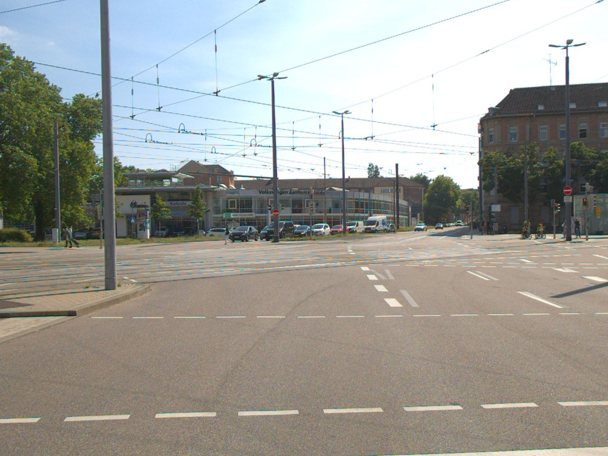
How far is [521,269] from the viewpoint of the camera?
21842 mm

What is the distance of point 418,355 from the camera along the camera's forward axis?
7.68 meters

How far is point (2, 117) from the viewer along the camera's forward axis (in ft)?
203

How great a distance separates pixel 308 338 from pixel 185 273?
1225 cm

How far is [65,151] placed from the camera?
68.1 m

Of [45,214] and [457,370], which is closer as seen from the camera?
[457,370]

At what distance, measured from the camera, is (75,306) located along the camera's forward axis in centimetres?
1147

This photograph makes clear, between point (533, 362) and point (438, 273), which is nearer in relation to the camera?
point (533, 362)

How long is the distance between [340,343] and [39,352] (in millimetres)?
3768

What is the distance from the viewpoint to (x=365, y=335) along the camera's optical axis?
9.26 m

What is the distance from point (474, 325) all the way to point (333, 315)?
249 cm

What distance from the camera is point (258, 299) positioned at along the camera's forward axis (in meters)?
13.8

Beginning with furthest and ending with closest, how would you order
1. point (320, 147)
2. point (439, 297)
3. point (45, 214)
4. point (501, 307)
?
point (45, 214), point (320, 147), point (439, 297), point (501, 307)

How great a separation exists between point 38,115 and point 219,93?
52.8 m

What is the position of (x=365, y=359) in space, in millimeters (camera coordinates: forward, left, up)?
(7435, -716, -1460)

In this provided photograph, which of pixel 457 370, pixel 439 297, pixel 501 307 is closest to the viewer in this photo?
pixel 457 370

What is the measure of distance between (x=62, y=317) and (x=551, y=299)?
9.70 m

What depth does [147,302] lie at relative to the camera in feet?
43.6

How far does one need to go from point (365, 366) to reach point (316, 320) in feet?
12.1

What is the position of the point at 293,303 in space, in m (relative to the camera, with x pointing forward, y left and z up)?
(13.13, 0.22, -1.47)

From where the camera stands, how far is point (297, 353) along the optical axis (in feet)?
25.9

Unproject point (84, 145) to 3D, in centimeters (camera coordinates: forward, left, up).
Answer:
(7273, 2446, 878)
